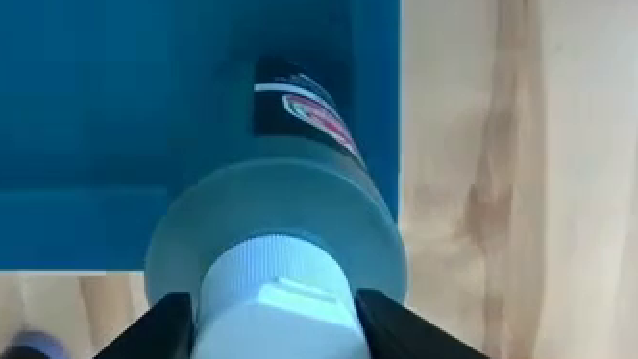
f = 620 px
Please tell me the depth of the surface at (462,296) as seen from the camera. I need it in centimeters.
27.8 cm

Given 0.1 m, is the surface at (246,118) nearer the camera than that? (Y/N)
N

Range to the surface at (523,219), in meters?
0.268 m

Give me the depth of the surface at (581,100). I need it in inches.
10.1 in

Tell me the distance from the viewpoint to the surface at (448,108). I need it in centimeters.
25.6 cm

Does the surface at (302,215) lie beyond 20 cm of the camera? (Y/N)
N

